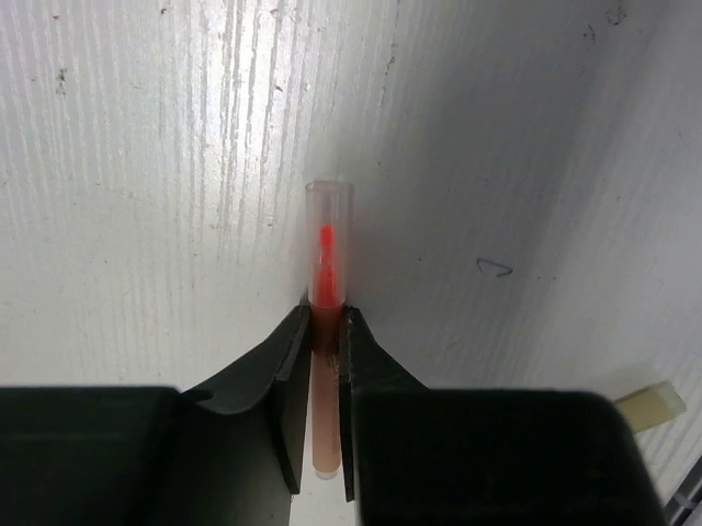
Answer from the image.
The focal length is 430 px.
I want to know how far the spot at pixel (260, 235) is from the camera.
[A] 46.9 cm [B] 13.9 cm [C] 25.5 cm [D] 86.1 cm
B
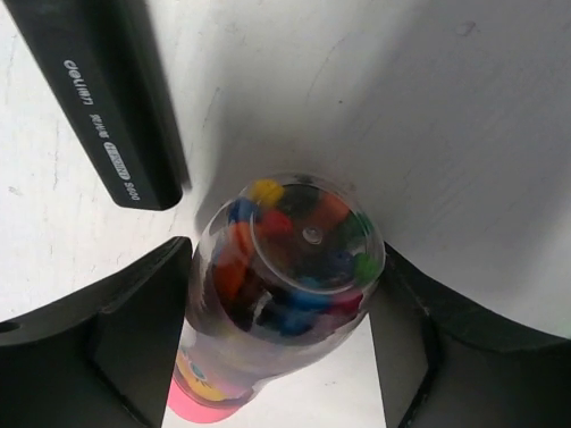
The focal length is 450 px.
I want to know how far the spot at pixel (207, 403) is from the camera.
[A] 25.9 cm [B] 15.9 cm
B
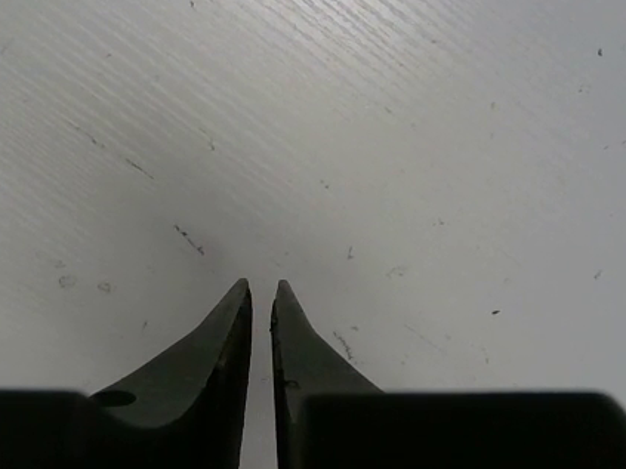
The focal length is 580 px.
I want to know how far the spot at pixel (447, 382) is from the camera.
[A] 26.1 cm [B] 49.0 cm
A
